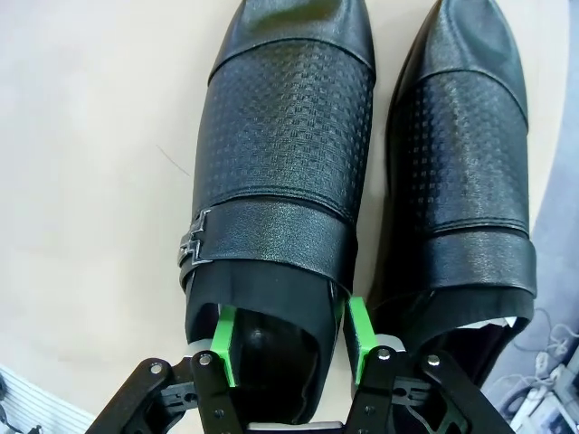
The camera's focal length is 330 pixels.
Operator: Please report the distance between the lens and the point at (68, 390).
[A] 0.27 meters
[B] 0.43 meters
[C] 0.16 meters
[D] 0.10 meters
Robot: [A] 0.27 meters
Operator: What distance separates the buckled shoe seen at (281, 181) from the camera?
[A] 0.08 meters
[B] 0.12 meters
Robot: [B] 0.12 meters
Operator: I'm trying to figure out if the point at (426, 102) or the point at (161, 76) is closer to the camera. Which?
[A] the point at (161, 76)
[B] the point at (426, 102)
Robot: [B] the point at (426, 102)
